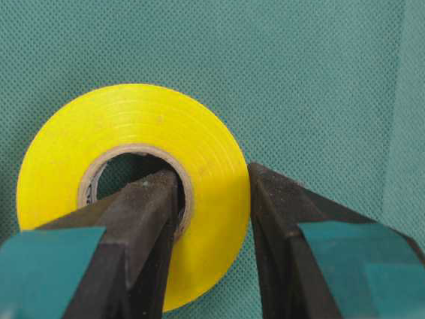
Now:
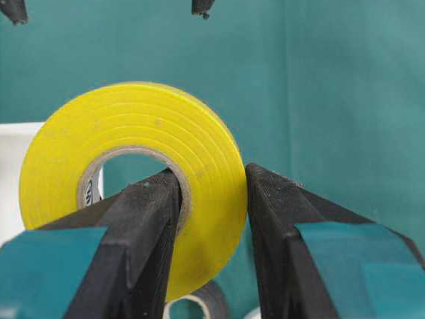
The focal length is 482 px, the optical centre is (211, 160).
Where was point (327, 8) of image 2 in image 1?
out of view
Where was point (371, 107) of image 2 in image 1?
out of view
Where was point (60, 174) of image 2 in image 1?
moved
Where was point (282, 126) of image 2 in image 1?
[382, 48]
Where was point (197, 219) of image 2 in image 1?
moved
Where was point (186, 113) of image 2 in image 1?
moved
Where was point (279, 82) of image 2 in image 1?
out of view
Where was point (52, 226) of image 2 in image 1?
on the gripper
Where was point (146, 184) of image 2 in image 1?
on the gripper
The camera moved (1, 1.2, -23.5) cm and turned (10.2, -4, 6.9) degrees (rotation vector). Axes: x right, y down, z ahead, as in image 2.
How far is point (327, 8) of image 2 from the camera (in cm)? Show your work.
Same point in image 1: out of view, so can't triangulate
Depth by eye ≈ 41.3 cm
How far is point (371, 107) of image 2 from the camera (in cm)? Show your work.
Same point in image 1: out of view, so can't triangulate
Depth by eye ≈ 40.8 cm
